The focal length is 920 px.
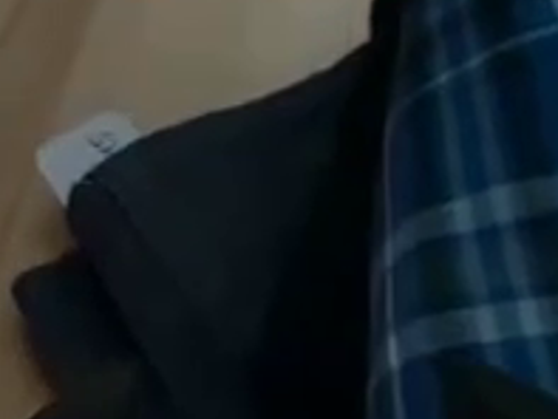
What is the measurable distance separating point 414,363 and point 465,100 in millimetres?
46

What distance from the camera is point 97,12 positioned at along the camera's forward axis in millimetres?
337

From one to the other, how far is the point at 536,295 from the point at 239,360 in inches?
4.06

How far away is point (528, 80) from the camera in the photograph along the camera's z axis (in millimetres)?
152

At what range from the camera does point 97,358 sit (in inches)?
9.53

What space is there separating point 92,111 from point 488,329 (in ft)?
0.656

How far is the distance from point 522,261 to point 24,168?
0.613 ft

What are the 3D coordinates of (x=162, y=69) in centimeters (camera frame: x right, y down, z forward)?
(-4.2, -5.0, 32.8)

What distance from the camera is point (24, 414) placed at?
0.237m

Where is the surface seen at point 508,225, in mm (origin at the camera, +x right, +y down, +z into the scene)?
(35, 3, 145)

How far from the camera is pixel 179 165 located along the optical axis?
0.252 meters

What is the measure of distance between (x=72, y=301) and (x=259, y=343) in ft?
0.188

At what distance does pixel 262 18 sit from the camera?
0.360m

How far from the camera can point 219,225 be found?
0.798ft

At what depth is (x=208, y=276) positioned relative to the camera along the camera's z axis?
0.234 meters

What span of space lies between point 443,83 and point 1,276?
152 millimetres

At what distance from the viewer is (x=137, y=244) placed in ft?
0.787

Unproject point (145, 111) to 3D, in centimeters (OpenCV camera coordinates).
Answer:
(-4.6, -3.3, 31.4)
